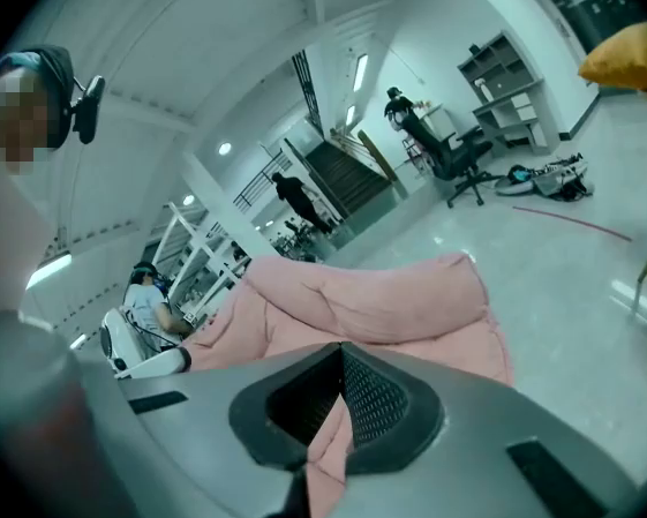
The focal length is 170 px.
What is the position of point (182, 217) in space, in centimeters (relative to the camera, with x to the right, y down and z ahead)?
(-150.7, -43.6, 160.5)

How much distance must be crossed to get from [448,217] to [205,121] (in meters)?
3.03

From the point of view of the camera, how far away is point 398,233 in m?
2.05

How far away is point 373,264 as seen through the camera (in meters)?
2.00

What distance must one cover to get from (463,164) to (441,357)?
1.67m

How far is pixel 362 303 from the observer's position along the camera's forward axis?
0.43 m

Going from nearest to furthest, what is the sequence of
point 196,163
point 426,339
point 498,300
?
point 426,339 < point 498,300 < point 196,163

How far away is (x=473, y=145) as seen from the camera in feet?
3.34

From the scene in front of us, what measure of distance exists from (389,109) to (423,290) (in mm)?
1774

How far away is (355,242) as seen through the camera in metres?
2.16

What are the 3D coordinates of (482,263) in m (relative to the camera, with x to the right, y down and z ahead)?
(1.028, 0.030, 0.877)

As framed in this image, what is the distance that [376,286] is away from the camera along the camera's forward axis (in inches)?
16.50

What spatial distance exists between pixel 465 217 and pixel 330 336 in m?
1.60

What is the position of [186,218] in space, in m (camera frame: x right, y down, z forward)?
(-1.610, -0.465, 1.775)

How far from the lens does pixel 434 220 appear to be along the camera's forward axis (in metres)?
1.64

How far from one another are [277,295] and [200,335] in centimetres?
27.3

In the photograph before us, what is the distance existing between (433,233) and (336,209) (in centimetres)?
255.9

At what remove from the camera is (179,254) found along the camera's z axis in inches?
94.94

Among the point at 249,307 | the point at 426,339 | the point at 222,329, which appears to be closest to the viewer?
the point at 426,339

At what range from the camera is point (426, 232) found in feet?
5.31

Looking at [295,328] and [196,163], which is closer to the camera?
[295,328]

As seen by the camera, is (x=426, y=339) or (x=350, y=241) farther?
(x=350, y=241)

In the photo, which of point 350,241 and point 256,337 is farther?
point 350,241
